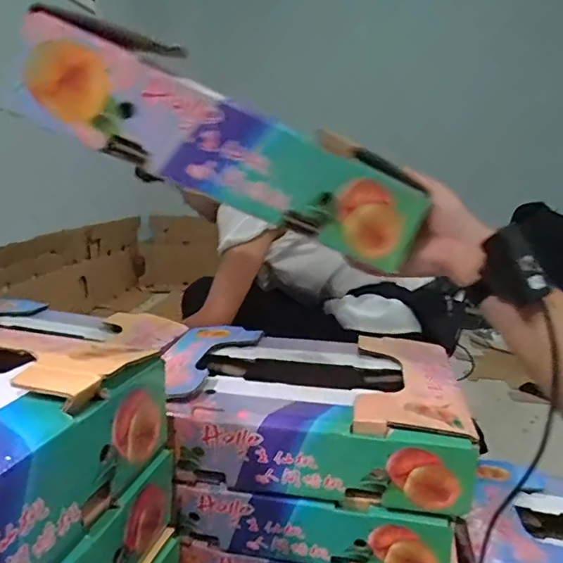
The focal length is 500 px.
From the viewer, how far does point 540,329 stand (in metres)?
0.455

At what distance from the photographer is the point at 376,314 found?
96.0 centimetres

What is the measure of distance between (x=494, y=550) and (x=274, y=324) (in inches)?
24.95

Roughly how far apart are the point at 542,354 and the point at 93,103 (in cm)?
46.9

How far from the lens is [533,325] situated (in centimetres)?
46.1

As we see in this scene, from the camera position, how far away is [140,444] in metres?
0.434

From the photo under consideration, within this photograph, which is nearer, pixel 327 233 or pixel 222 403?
pixel 327 233

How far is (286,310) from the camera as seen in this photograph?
1106 mm

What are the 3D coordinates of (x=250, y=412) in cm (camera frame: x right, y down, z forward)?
(-3.6, 14.8, 56.2)

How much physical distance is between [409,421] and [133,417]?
0.940 ft

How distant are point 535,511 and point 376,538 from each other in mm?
306

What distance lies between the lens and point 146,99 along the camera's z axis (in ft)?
1.429

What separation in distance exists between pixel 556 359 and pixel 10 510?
0.452 meters

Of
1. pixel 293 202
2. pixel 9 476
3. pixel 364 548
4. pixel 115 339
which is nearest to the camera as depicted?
pixel 9 476

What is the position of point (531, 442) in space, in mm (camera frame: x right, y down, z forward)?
(804, 517, 1591)

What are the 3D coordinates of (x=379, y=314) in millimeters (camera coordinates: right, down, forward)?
(190, 65, 959)

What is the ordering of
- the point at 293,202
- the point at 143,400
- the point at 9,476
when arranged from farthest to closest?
the point at 293,202 > the point at 143,400 > the point at 9,476

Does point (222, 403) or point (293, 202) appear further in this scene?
point (222, 403)

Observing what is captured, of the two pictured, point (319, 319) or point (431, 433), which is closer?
point (431, 433)

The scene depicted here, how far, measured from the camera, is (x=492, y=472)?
0.792 meters

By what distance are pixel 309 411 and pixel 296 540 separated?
15.7cm

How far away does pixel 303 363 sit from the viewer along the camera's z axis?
0.699 meters

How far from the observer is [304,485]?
1.820 feet
